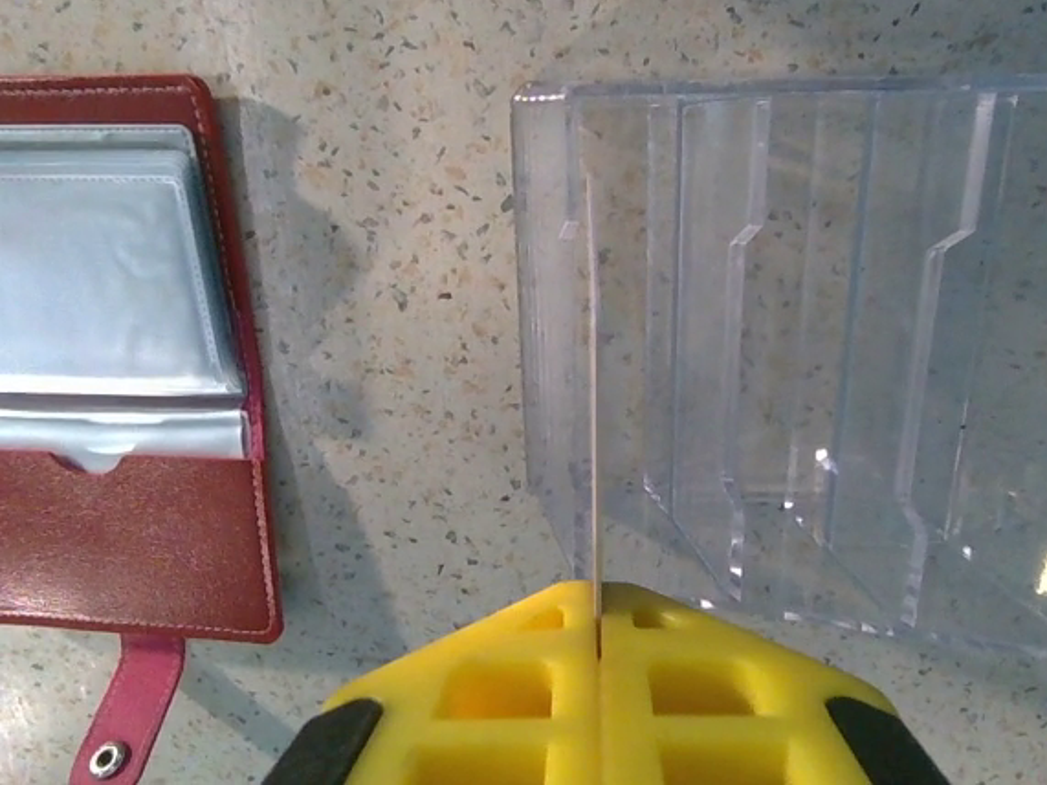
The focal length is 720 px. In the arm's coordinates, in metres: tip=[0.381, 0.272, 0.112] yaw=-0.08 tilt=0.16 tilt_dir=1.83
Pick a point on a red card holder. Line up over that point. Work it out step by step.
Red card holder: pixel (153, 547)
Going straight down, the gripper lands at: (617, 368)
Error right in the picture ~ -0.136 m
Error up in the picture ~ -0.055 m
Picture right, in the arm's axes = (cos(yaw), sin(yaw)) = (cos(-0.08), sin(-0.08)) = (0.997, -0.080)
Picture up, in the arm's axes = (-sin(yaw), cos(yaw)) = (0.080, 0.997)
Move = error right * picture right + error up * picture up = -0.136 * (0.997, -0.080) + (-0.055) * (0.080, 0.997) = (-0.140, -0.044) m
Goal = tip + move = (0.381, 0.272) + (-0.140, -0.044) = (0.241, 0.228) m
Distance to move = sqrt((-0.140)**2 + (-0.044)**2) = 0.147 m
Lined up before moving (within 0.02 m)? 0.147 >= 0.02, so no
